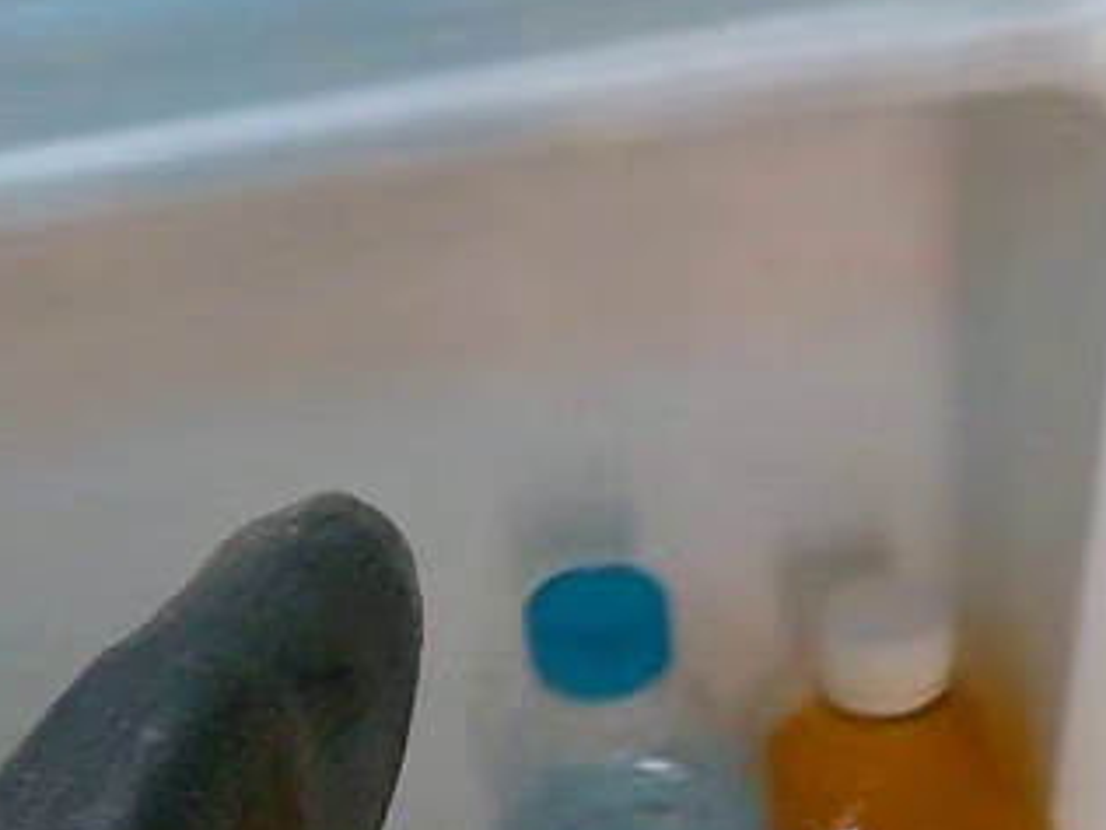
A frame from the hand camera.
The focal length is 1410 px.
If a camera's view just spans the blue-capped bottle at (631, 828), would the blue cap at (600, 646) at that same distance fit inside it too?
Yes.
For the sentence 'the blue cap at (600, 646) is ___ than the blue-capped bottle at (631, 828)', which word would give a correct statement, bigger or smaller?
Smaller.
